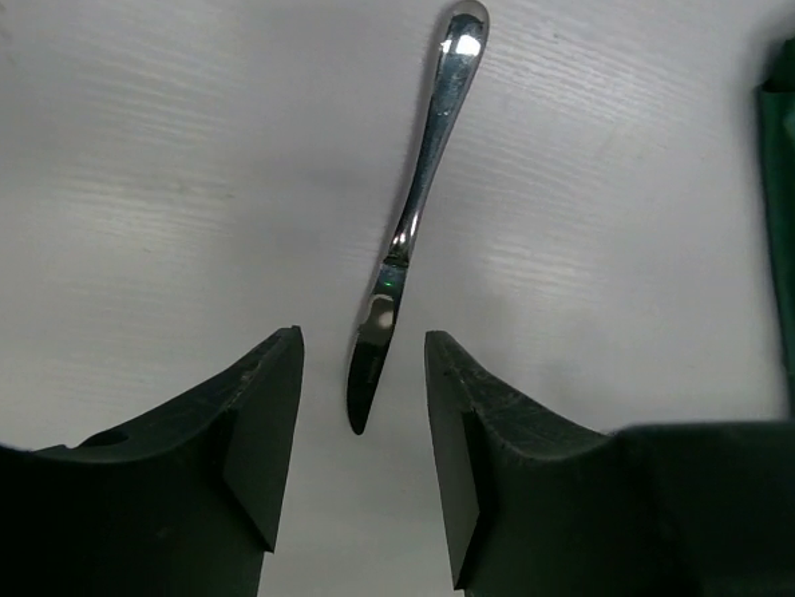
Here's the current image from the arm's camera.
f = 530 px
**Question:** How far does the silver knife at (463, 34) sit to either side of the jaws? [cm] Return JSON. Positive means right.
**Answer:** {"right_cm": 3.5}

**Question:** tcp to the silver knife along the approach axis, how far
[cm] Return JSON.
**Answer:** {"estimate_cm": 10.1}

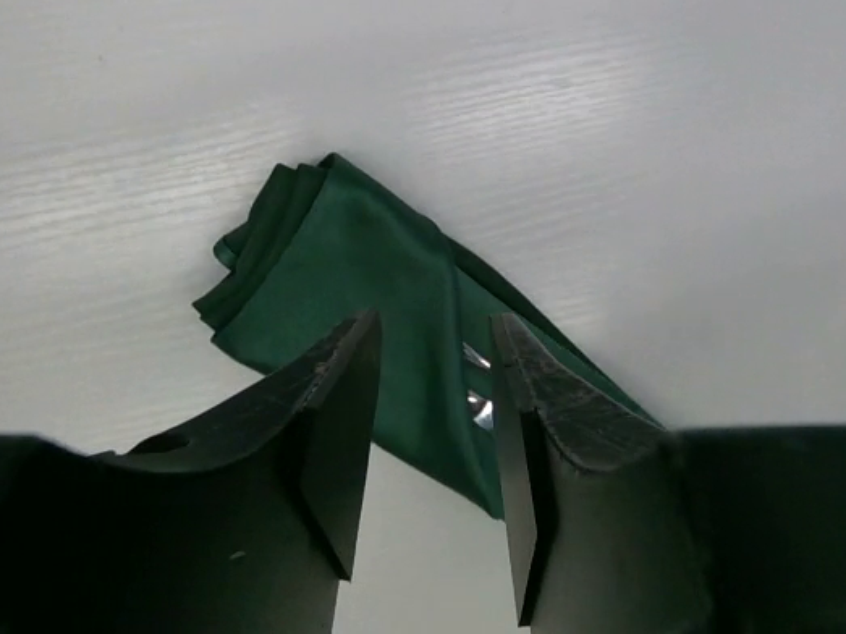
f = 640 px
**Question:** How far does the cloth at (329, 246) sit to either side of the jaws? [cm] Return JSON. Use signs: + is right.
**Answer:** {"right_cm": -4.3}

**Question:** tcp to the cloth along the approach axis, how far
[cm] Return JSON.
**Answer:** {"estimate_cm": 7.5}

